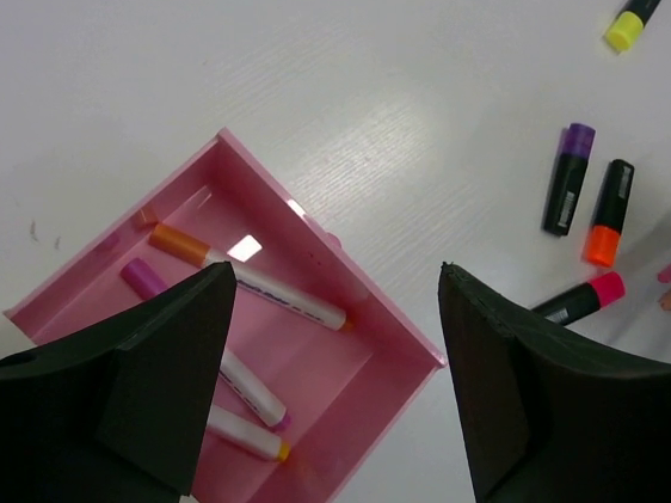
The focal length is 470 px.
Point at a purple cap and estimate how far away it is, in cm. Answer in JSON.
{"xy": [578, 139], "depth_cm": 42.7}
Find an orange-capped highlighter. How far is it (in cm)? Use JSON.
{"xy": [604, 237], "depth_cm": 42.6}
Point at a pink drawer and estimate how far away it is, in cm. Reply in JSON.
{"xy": [344, 384], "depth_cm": 27.2}
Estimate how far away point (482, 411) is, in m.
0.102
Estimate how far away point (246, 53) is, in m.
0.365
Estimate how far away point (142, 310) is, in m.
0.103
